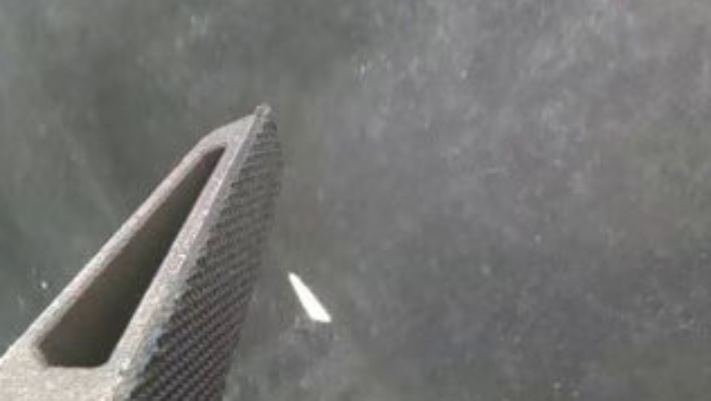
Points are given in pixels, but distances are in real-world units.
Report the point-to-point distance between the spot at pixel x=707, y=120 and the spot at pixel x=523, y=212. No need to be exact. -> around 3 in
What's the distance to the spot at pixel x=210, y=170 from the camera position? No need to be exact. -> around 5 in
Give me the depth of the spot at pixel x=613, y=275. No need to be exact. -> around 9 in
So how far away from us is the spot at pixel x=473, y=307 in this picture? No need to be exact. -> around 9 in
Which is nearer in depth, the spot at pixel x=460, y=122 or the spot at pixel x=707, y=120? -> the spot at pixel x=707, y=120
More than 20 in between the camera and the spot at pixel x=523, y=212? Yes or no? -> no
